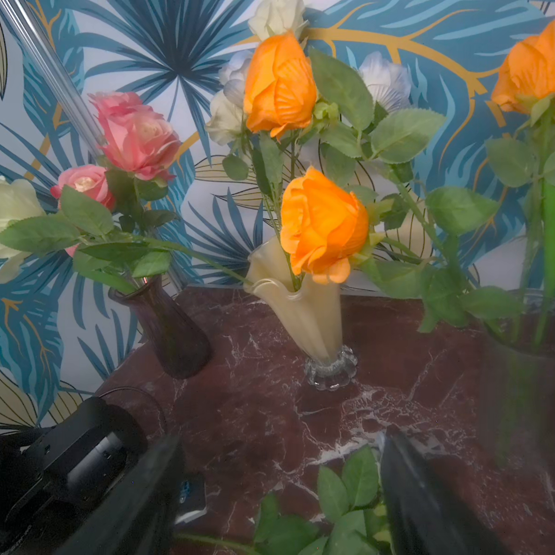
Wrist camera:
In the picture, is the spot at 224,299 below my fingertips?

no

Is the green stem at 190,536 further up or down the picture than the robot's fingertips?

down

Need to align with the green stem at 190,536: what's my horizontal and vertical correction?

12.0 cm left / 38.7 cm down

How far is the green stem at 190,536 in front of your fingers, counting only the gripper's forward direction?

16.0 cm

